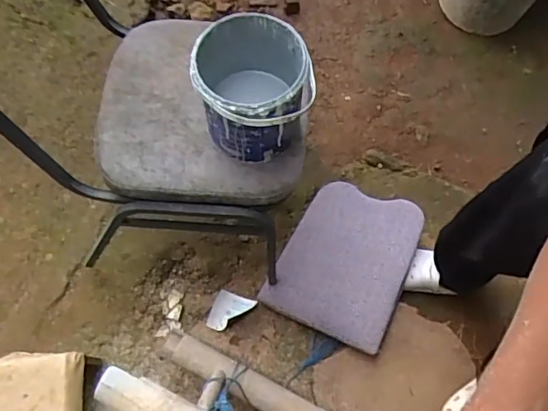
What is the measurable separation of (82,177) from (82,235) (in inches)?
6.17

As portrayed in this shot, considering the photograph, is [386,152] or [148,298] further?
[386,152]

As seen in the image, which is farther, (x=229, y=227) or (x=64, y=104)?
(x=64, y=104)

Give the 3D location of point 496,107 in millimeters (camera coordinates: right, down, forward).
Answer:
(646, -284, 1486)

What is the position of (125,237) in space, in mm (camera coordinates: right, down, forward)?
(-376, 80, 1292)

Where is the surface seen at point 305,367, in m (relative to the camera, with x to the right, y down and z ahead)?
(0.077, 0.393, 1.241)

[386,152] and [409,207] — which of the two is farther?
[386,152]

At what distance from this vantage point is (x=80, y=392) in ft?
3.45

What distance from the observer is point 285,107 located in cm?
80.4

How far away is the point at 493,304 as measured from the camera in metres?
1.22

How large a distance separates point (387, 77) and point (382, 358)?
32.15 inches

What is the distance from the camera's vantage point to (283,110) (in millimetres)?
799

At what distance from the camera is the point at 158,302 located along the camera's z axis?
4.219ft

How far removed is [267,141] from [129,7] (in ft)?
2.90

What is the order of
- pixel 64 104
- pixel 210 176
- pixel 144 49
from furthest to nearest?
pixel 64 104, pixel 144 49, pixel 210 176

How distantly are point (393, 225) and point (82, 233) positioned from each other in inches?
31.12

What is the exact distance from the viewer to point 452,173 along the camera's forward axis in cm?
144.3

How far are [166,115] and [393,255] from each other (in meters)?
0.62

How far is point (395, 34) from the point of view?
157.6 centimetres

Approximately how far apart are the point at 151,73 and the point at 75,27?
62.0cm

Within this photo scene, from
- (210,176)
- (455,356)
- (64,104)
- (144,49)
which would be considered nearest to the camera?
(210,176)

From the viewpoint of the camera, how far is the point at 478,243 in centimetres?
91.6

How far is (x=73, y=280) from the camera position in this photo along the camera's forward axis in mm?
1256
